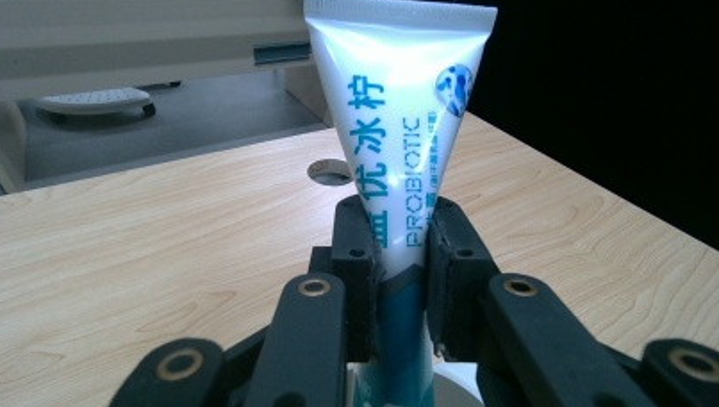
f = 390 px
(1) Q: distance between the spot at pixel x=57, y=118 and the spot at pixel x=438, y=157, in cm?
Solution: 205.0 cm or so.
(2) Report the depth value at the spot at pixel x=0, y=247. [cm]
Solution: I'd say 27.8 cm.
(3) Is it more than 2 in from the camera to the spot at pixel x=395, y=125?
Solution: Yes.
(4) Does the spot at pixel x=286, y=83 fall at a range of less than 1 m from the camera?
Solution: No.
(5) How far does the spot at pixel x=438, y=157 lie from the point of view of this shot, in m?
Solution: Depth: 0.087 m.
